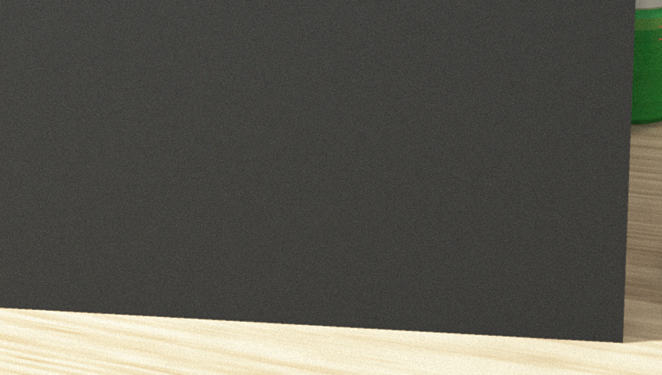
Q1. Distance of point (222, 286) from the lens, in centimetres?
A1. 80.6 centimeters

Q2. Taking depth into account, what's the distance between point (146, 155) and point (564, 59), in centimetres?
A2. 23.4 centimeters

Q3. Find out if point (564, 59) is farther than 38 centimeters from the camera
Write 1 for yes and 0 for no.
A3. 1

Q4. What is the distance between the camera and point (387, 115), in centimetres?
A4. 74.2 centimeters

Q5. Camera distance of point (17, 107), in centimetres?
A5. 78.4 centimeters

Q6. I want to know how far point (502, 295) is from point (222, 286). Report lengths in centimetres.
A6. 15.9 centimeters

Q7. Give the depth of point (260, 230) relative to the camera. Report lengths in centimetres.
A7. 78.6 centimeters

